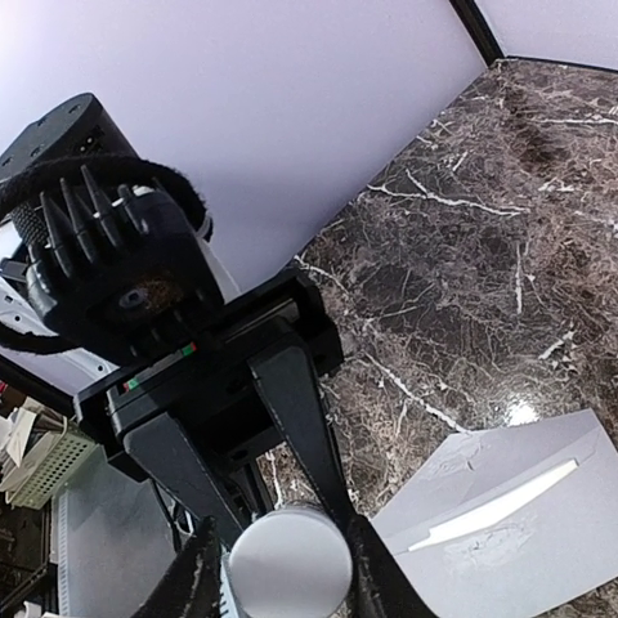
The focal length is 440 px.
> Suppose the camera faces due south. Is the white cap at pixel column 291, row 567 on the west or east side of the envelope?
east
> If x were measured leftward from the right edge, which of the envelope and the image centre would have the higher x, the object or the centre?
the centre
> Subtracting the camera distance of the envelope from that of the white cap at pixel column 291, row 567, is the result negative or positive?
negative
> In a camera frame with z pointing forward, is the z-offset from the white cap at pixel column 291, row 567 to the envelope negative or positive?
positive
